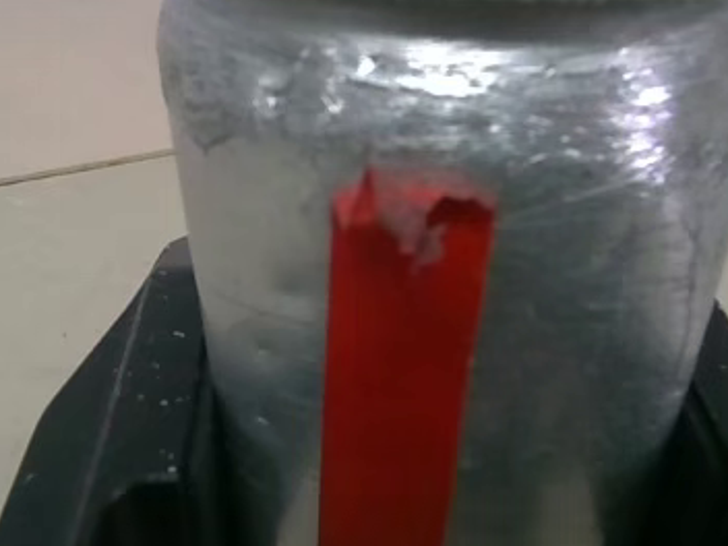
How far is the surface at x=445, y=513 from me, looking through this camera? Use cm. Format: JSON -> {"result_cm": 6.3}
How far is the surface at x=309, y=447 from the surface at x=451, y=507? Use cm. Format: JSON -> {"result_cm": 1.2}
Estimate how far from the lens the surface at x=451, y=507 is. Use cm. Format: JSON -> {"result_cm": 6.3}
